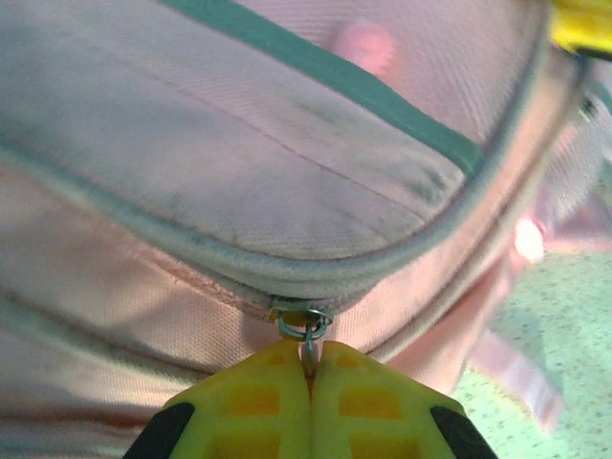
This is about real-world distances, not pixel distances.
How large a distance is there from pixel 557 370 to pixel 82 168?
0.984 feet

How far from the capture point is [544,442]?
237 mm

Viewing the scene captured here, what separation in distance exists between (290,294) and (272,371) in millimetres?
20

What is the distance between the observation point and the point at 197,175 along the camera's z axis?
0.285ft

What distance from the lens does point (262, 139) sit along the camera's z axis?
94mm

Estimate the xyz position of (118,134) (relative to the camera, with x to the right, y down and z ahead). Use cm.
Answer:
(-4.3, -2.2, 8.5)

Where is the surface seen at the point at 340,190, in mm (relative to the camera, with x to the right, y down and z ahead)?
(9, -10, 95)

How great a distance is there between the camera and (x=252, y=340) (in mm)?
96

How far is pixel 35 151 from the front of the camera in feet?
0.270

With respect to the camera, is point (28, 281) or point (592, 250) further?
point (592, 250)

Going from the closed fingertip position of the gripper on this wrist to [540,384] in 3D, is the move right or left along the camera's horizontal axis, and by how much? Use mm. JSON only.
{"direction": "right", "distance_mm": 155}

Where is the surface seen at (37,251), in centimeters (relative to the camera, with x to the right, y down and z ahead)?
(-6.1, 0.5, 8.3)

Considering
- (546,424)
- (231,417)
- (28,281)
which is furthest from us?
(546,424)

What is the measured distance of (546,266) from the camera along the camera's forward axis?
26.7 cm

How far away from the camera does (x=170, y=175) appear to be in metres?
0.085

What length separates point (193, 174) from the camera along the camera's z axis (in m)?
0.087

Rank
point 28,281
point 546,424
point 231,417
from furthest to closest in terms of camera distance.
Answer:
point 546,424 > point 28,281 > point 231,417

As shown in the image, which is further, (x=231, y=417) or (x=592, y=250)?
(x=592, y=250)

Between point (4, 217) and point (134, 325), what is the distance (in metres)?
0.037

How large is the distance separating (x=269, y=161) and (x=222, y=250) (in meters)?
0.025

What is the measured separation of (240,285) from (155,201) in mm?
28

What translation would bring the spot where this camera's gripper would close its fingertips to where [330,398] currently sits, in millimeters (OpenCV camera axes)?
(3, -4, -28)

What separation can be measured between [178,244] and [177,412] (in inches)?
1.39

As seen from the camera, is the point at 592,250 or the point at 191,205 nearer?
the point at 191,205

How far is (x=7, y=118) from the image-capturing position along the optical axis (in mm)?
84

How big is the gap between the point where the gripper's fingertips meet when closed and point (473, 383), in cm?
18.3

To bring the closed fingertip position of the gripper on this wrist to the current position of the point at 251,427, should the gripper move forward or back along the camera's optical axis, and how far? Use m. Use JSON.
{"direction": "back", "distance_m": 0.035}
